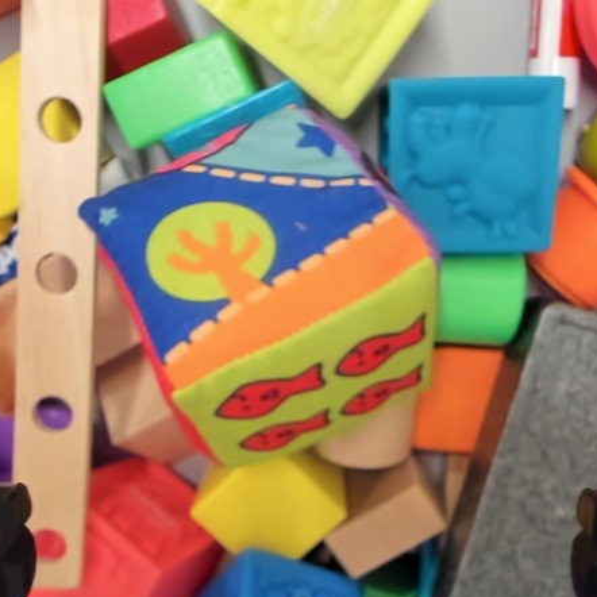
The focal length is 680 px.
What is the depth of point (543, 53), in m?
0.249
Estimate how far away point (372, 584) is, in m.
0.289
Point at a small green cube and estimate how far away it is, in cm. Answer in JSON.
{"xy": [199, 80], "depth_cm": 22.4}
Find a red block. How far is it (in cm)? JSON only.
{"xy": [142, 34], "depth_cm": 23.0}
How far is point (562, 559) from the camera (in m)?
0.252
